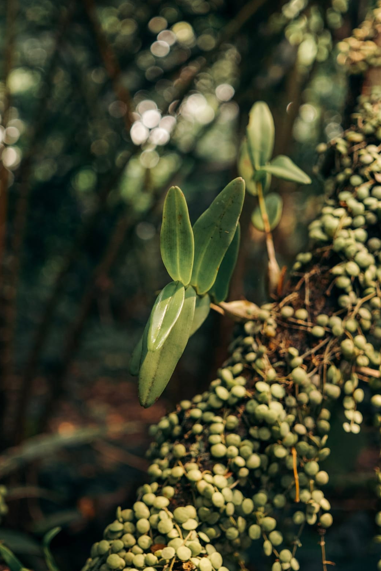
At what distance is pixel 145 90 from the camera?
1616 millimetres

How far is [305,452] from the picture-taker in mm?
439

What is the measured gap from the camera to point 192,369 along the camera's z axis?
2.37 meters

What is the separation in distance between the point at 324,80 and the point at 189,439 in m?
2.14

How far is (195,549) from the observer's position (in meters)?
0.39

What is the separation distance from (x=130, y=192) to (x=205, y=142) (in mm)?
1450

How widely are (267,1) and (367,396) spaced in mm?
987

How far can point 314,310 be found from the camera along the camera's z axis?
0.49 meters

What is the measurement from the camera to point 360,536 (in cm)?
103

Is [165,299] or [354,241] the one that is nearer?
[165,299]

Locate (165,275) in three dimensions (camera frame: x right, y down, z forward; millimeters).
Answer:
(-113, -46, 2017)

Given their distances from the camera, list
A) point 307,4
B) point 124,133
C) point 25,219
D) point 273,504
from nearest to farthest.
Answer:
point 273,504
point 307,4
point 25,219
point 124,133

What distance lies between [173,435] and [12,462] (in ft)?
1.64

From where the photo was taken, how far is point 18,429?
1078 mm

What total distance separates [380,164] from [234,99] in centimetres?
66

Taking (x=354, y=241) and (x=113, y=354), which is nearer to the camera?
(x=354, y=241)

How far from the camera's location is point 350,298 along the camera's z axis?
1.53ft

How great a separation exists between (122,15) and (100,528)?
1616 millimetres

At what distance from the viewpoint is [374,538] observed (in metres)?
0.48

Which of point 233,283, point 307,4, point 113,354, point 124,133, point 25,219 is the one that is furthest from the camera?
point 113,354

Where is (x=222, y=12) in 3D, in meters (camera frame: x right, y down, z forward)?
(0.09, -0.79, 1.27)

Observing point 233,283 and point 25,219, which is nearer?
point 25,219

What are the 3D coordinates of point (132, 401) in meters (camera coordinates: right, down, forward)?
(-0.31, 0.61, 2.31)
